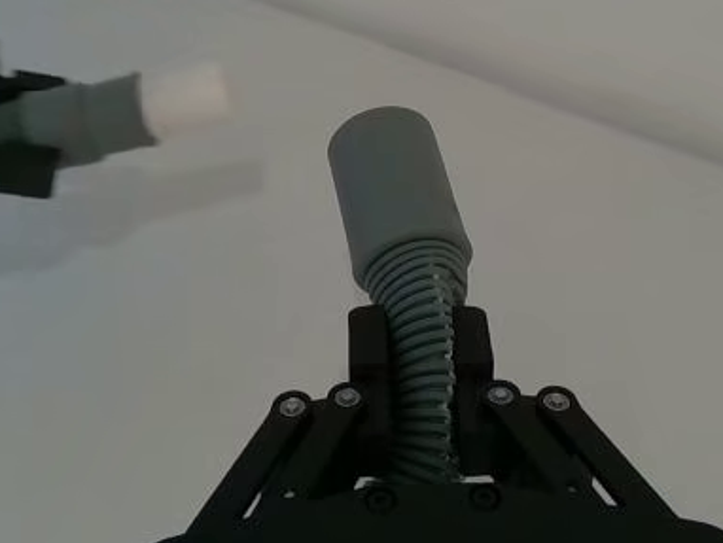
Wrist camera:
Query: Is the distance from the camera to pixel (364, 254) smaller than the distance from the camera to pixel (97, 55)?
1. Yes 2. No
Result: 1.
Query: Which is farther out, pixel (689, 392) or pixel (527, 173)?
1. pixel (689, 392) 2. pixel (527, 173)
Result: 2.
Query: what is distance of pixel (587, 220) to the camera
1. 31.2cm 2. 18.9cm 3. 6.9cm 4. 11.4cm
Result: 1.
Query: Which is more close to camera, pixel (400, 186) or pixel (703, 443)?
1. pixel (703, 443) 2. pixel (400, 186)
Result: 2.
